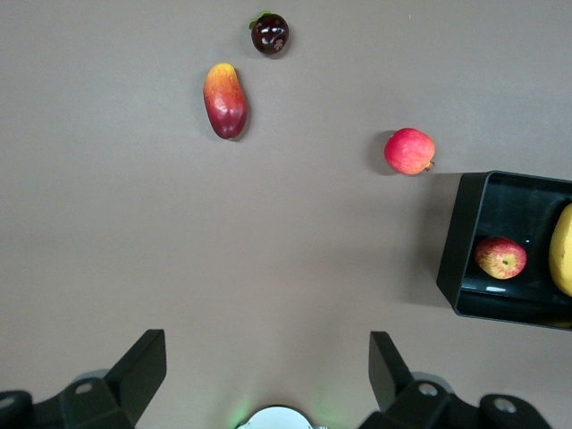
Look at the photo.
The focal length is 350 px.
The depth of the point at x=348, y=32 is fifty-eight centimetres.
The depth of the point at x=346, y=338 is sixty-nine centimetres.
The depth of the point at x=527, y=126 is sixty-one centimetres.
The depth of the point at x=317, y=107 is sixty-one centimetres.
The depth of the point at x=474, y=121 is sixty-one centimetres.
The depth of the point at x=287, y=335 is seventy centimetres.
